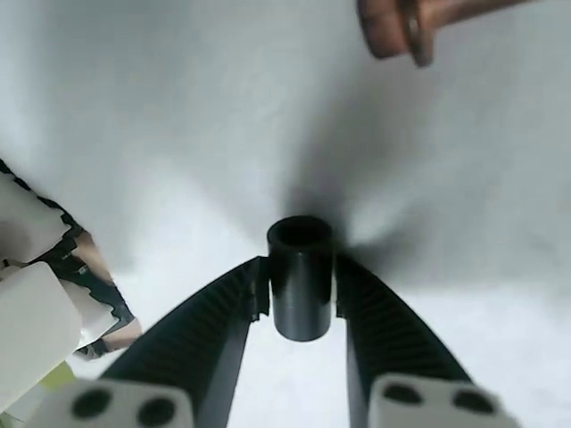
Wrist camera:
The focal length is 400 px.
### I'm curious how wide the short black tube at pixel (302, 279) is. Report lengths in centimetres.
2.0 centimetres

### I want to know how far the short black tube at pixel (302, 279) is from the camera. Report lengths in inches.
4.8 inches

